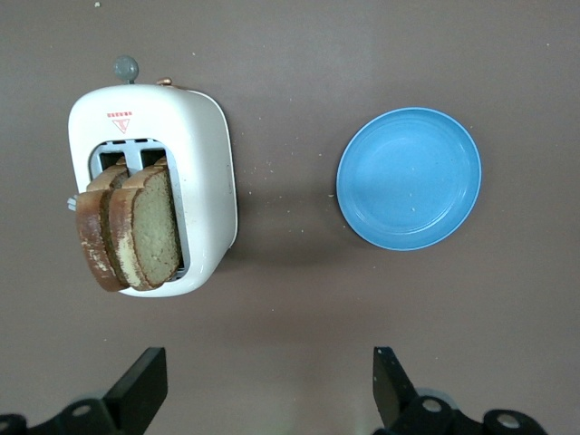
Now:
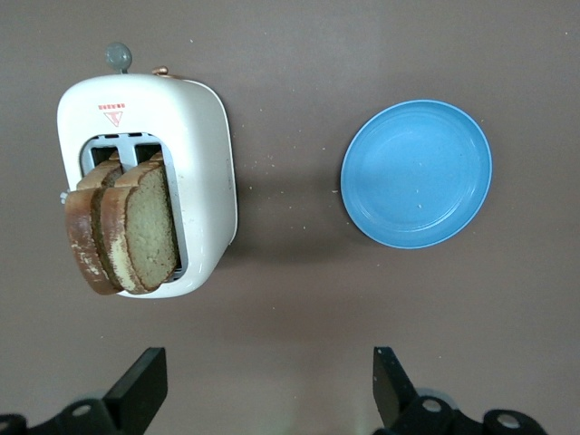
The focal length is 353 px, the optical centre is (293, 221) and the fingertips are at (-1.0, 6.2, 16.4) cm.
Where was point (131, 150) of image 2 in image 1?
[137, 155]
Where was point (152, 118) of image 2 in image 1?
[157, 125]
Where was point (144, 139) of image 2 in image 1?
[149, 144]
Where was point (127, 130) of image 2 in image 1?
[133, 137]
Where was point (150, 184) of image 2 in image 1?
[155, 186]
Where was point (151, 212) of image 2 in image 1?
[155, 213]
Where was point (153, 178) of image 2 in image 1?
[158, 181]
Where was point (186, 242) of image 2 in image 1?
[188, 242]
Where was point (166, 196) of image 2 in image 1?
[169, 198]
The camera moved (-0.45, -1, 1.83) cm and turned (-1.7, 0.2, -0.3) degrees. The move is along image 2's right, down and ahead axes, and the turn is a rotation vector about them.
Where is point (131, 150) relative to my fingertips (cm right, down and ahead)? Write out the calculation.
Same point in image 1: (137, 155)
Lens distortion: small
Corrected for the turn = (137, 155) rotated by (1.7, -0.2, 0.3) degrees = (135, 143)
Disparity in y = 143 - 150 = -7 px, too small to triangulate
Estimated depth: about 32.3 cm
Right of the camera = (x - centre x) * depth / focal length = (131 - 293) * 32.3 / 353 = -14.8 cm
Down from the camera = (y - centre y) * depth / focal length = (150 - 221) * 32.3 / 353 = -6.5 cm
Offset = (right, down, depth) - fingertips = (-14.8, -6.5, 32.3) - (-1.0, 6.2, 16.4) = (-13.8, -12.7, 15.9) cm
Is that point where the fingertips would close? no
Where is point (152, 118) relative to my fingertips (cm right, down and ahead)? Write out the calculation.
Same point in image 1: (157, 125)
Lens distortion: small
Corrected for the turn = (157, 125) rotated by (1.7, -0.2, 0.3) degrees = (155, 113)
Disparity in y = 113 - 118 = -5 px, too small to triangulate
Estimated depth: about 31.0 cm
Right of the camera = (x - centre x) * depth / focal length = (152 - 293) * 31.0 / 353 = -12.4 cm
Down from the camera = (y - centre y) * depth / focal length = (118 - 221) * 31.0 / 353 = -9.0 cm
Offset = (right, down, depth) - fingertips = (-12.4, -9.0, 31.0) - (-1.0, 6.2, 16.4) = (-11.4, -15.2, 14.6) cm
Is that point where the fingertips would close? no
